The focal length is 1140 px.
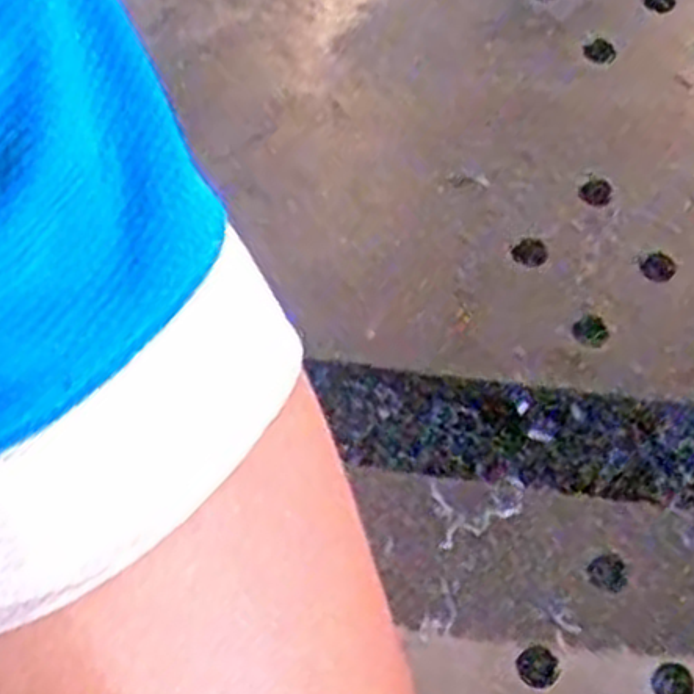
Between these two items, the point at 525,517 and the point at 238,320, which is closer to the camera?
the point at 238,320

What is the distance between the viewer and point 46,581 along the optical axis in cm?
17.7

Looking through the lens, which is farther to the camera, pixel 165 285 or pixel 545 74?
pixel 545 74

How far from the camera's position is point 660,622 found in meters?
0.69

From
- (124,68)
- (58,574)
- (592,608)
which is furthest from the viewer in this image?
(592,608)

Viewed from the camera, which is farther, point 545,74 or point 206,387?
point 545,74

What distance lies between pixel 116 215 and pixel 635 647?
1.899ft

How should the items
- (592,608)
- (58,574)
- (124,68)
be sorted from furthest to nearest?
(592,608), (124,68), (58,574)

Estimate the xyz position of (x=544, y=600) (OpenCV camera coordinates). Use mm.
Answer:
(123, 158, 706)

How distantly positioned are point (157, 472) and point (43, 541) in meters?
0.02

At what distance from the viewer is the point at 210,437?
0.20 m

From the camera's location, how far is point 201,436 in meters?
0.20

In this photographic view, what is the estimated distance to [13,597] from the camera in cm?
17.6

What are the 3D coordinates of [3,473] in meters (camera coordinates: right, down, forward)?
(-0.054, 0.020, 0.175)

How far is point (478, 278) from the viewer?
2.673 ft

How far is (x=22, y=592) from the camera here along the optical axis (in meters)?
0.18

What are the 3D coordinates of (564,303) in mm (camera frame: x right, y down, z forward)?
(153, -30, 823)

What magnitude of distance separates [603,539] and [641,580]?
0.03 m

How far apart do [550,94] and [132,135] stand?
1.802 feet

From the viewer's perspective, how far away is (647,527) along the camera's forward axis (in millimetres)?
722

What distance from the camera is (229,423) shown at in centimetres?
20.1

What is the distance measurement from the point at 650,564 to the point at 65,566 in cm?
59.2

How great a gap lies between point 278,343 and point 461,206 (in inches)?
24.32
